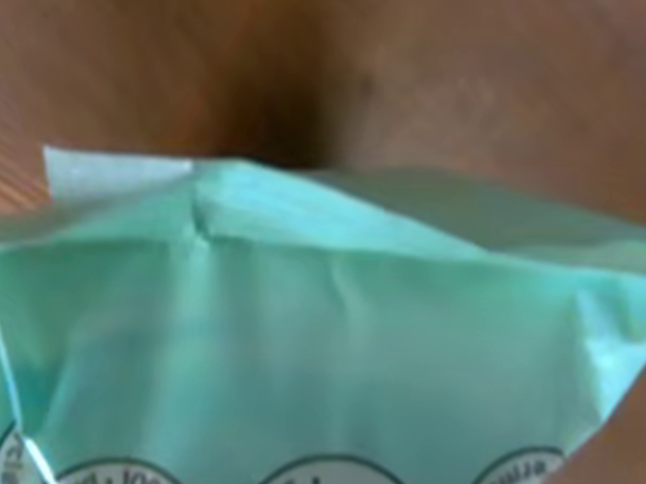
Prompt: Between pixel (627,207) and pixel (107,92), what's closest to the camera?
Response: pixel (107,92)

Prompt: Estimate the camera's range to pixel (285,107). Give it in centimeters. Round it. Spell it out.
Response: nine centimetres

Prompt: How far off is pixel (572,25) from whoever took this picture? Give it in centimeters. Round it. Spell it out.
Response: nine centimetres

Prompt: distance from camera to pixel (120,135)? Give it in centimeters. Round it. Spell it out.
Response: nine centimetres

